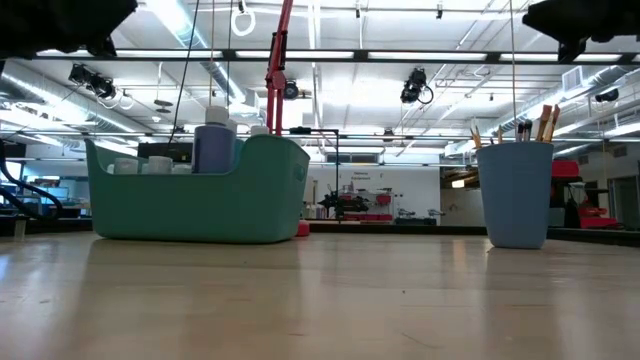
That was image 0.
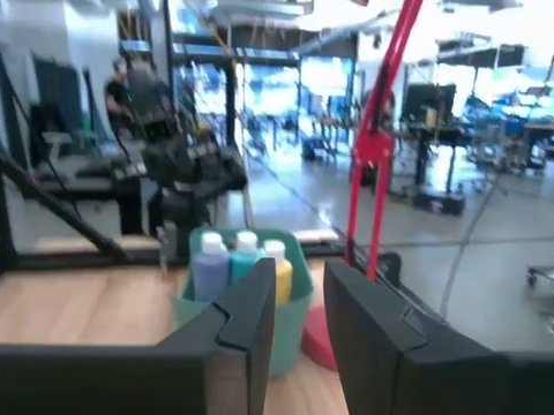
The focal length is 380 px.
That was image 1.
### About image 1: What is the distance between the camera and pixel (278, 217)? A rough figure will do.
3.9 m.

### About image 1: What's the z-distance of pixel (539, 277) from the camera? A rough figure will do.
2.7 m.

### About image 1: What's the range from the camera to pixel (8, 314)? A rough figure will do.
0.6 m.

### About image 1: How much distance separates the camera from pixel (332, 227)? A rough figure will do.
3.6 m.

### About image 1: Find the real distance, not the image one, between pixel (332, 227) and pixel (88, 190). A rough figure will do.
2.7 m.

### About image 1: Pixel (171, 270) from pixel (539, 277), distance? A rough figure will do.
2.9 m.

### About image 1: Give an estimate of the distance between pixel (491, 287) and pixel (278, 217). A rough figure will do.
2.0 m.

